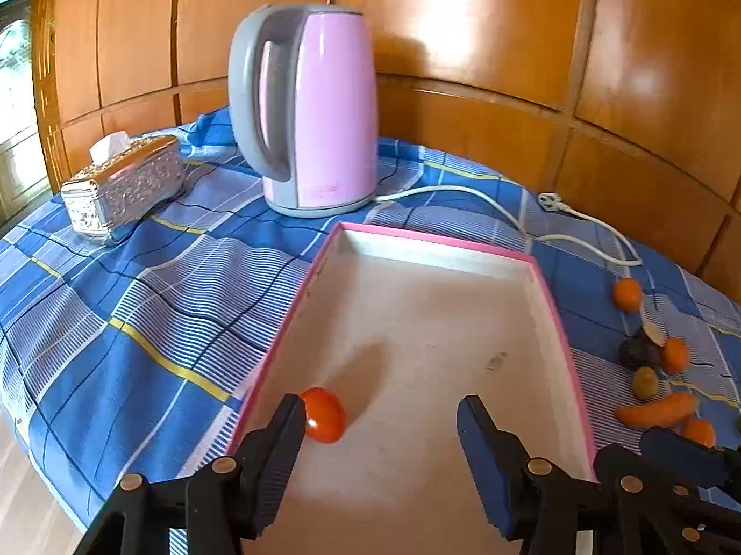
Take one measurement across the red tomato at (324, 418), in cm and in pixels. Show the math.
Physical size ≈ 2.9 cm
Opposite edges: (320, 387), (328, 443)
Size in the image = √((328 - 320)² + (443 - 387)²) = 57 px
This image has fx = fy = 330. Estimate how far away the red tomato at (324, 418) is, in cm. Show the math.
Depth = focal length · physical size / size in the image = 330 · 2.9 / 57 = 16.8 cm
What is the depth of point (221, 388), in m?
0.183
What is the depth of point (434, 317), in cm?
24.9
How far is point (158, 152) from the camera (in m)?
0.333
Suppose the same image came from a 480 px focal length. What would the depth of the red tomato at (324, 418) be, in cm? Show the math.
Depth = focal length · physical size / size in the image = 480 · 2.9 / 57 = 24.4 cm
